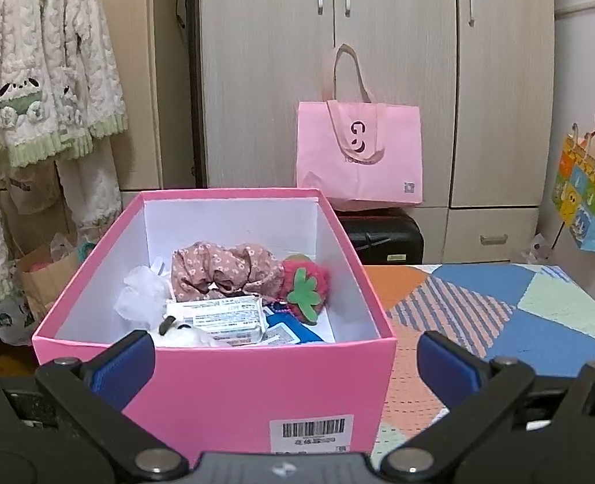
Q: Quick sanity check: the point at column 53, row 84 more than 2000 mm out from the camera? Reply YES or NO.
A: NO
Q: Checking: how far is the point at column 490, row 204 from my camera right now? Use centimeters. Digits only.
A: 124.4
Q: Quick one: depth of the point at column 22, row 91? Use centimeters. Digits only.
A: 76.0
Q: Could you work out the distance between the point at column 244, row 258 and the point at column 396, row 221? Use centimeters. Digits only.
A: 72.8
